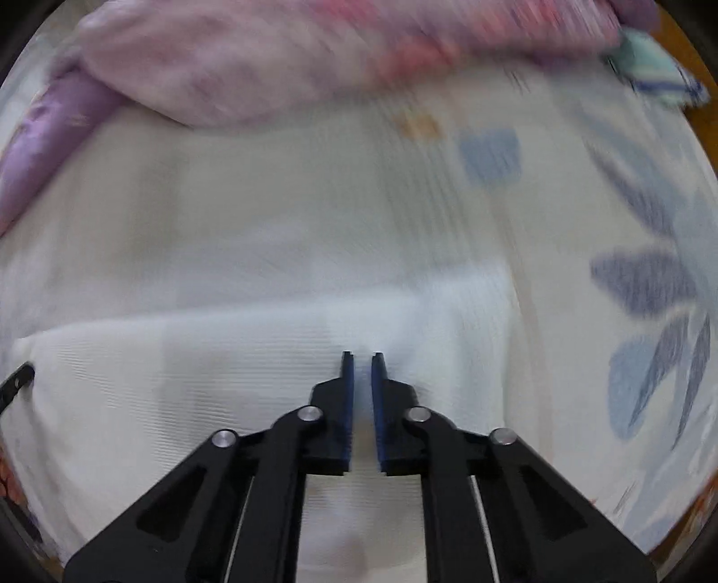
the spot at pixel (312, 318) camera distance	6 inches
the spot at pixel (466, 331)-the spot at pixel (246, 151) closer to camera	The spot at pixel (466, 331)
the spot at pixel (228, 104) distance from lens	6 inches
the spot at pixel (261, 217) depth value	7 inches
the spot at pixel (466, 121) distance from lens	7 inches
